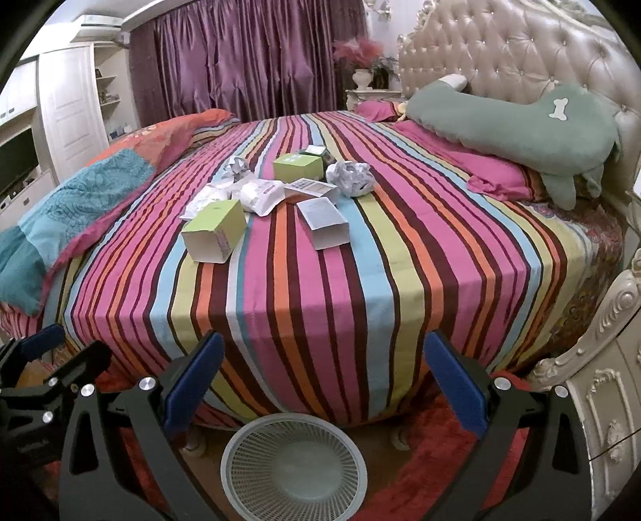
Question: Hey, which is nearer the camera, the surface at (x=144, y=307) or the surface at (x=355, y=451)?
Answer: the surface at (x=144, y=307)

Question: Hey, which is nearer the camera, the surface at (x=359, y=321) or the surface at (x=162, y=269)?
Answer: the surface at (x=359, y=321)

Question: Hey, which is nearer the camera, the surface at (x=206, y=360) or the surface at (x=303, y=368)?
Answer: the surface at (x=206, y=360)

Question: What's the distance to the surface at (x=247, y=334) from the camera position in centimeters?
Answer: roughly 25.6 centimetres

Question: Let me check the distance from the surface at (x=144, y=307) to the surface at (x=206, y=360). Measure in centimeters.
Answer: roughly 26.2 centimetres

